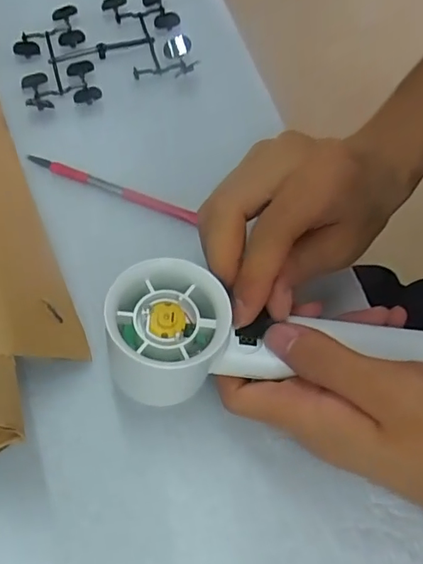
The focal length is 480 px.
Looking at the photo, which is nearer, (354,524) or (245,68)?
(354,524)

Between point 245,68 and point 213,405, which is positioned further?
point 245,68

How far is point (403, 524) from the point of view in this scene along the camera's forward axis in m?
0.242

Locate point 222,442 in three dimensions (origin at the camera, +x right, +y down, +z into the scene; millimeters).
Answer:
(6, 87, 254)

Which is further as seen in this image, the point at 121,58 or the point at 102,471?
the point at 121,58

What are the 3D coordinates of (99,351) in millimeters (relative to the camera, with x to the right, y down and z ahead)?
(-64, 40, 266)

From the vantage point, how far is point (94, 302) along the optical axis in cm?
28.6

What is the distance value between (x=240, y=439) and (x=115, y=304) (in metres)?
0.104

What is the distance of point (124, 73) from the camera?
377 millimetres

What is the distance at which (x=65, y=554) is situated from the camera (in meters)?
0.214

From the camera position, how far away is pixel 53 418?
0.244 metres

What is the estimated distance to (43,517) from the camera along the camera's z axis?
0.220 meters

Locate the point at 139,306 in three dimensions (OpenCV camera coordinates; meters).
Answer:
(-0.034, 0.012, 0.224)

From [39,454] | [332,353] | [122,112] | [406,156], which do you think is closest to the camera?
[332,353]

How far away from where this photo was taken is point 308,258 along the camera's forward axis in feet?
0.800

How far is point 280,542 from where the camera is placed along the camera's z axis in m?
0.231

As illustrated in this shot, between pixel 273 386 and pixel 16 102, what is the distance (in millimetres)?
279

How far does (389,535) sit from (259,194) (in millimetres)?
177

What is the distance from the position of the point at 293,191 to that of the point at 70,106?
0.675 ft

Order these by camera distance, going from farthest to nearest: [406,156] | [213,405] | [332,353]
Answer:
[406,156], [213,405], [332,353]

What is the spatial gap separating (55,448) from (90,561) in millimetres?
61

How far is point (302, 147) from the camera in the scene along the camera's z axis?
23.8 cm
